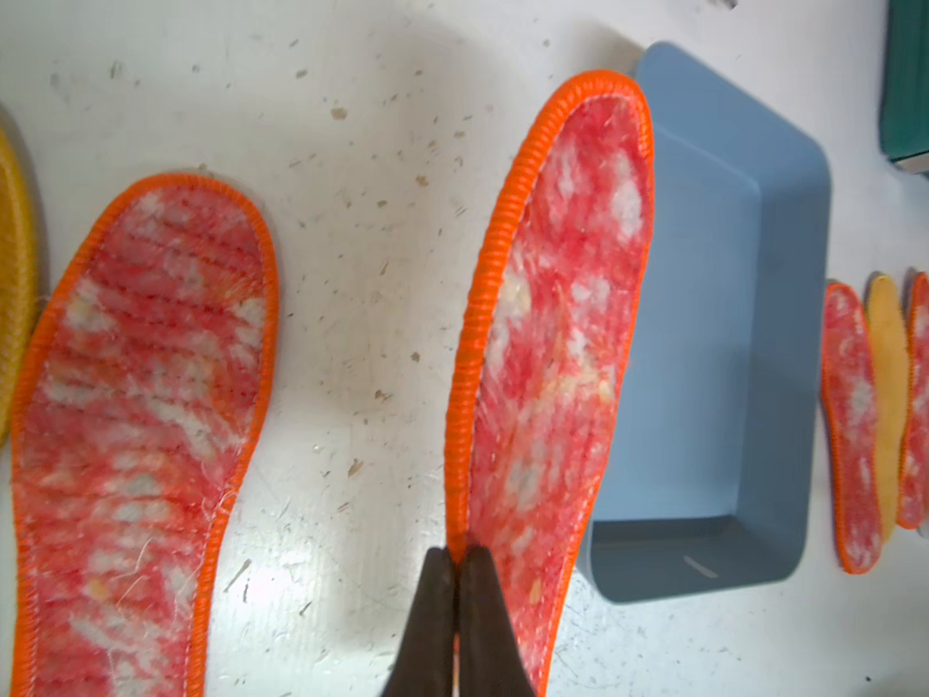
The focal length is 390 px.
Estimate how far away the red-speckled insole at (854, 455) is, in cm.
32.7
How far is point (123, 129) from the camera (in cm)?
14.5
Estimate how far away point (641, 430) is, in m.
0.24
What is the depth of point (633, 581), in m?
0.21
